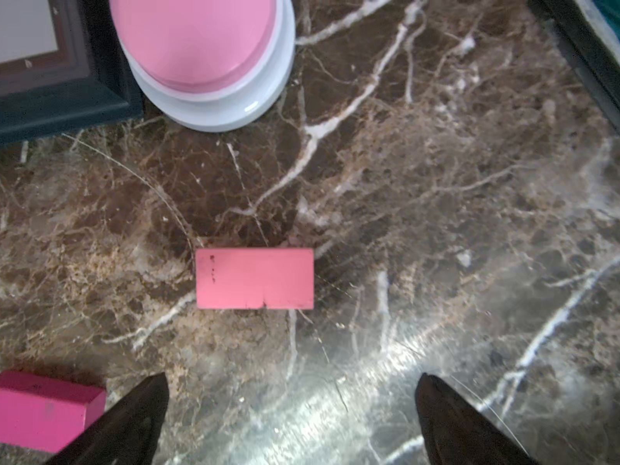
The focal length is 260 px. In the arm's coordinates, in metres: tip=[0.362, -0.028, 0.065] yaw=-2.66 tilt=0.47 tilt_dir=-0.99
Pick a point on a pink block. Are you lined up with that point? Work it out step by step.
Pink block: at (254, 278)
Going straight down, the gripper lands at: (295, 334)
Offset right in the image ≈ -0.020 m
Offset up in the image ≈ 0.032 m
Image right, in the arm's axes = (cos(yaw), sin(yaw)) = (cos(-2.66), sin(-2.66)) = (-0.886, -0.463)
Image up, in the arm's axes = (-sin(yaw), cos(yaw)) = (0.463, -0.886)
Move = offset right × image right + offset up × image up = -0.020 × (-0.886, -0.463) + 0.032 × (0.463, -0.886) = (0.033, -0.019) m
Goal = tip + move = (0.362, -0.028) + (0.033, -0.019) = (0.395, -0.047) m
Distance to move = √(0.033² + (-0.019)²) = 0.038 m
Lined up (within 0.02 m)? 0.038 ≥ 0.02, so no
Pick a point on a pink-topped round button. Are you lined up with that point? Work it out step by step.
Pink-topped round button: at (202, 53)
Going straight down, the gripper lands at: (295, 334)
Offset right in the image ≈ -0.039 m
Offset up in the image ≈ 0.124 m
Image right, in the arm's axes = (cos(yaw), sin(yaw)) = (cos(-2.66), sin(-2.66)) = (-0.886, -0.463)
Image up, in the arm's axes = (-sin(yaw), cos(yaw)) = (0.463, -0.886)
Move = offset right × image right + offset up × image up = -0.039 × (-0.886, -0.463) + 0.124 × (0.463, -0.886) = (0.092, -0.092) m
Goal = tip + move = (0.362, -0.028) + (0.092, -0.092) = (0.454, -0.120) m
Distance to move = √(0.092² + (-0.092)²) = 0.130 m
Lined up (within 0.02 m)? 0.130 ≥ 0.02, so no
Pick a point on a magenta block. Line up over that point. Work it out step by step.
Magenta block: at (37, 411)
Going straight down, the gripper lands at: (295, 334)
Offset right in the image ≈ -0.138 m
Offset up in the image ≈ -0.036 m
Image right, in the arm's axes = (cos(yaw), sin(yaw)) = (cos(-2.66), sin(-2.66)) = (-0.886, -0.463)
Image up, in the arm's axes = (-sin(yaw), cos(yaw)) = (0.463, -0.886)
Move = offset right × image right + offset up × image up = -0.138 × (-0.886, -0.463) + (-0.036) × (0.463, -0.886) = (0.106, 0.096) m
Goal = tip + move = (0.362, -0.028) + (0.106, 0.096) = (0.468, 0.068) m
Distance to move = √(0.106² + 0.096²) = 0.143 m
Lined up before the move (within 0.02 m)? 0.143 ≥ 0.02, so no
